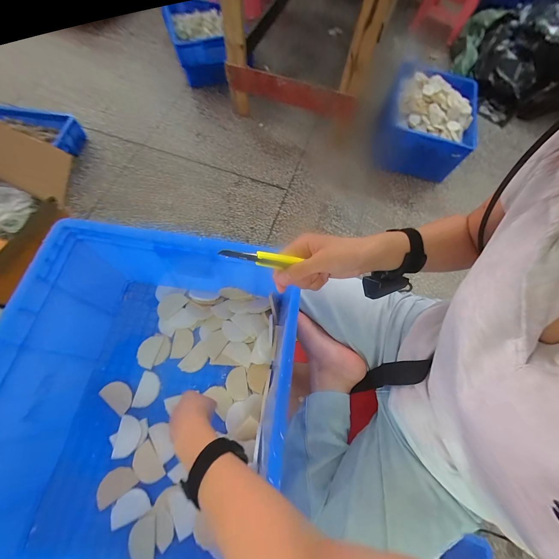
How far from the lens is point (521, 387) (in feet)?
0.563

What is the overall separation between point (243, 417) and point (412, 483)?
302mm

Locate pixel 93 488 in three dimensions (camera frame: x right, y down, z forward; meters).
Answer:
(-0.349, 0.393, 0.475)

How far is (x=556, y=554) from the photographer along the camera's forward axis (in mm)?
131

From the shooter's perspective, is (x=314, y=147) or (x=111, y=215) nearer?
(x=111, y=215)

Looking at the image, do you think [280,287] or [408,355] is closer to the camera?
[280,287]

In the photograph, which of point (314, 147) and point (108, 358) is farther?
point (314, 147)

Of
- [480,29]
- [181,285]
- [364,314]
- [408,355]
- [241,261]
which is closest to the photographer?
[408,355]

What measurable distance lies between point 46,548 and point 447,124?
1788 mm

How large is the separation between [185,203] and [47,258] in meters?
0.835

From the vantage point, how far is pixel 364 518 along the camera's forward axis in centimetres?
34.6

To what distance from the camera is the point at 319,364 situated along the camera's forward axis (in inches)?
19.08

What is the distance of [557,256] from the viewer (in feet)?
0.489

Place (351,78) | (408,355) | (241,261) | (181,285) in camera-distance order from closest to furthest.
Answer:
(408,355)
(241,261)
(181,285)
(351,78)

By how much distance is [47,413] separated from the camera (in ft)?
1.527

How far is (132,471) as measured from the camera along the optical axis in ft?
1.526

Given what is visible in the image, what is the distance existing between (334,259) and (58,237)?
0.420 metres

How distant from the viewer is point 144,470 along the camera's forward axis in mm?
465

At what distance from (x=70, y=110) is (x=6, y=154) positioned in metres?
0.606

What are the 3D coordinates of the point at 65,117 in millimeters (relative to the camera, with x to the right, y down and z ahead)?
(-889, -674, 1049)

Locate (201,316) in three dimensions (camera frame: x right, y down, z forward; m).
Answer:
(-0.175, 0.084, 0.566)

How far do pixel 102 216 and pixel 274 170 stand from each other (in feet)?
2.654

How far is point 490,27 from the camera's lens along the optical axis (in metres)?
1.447
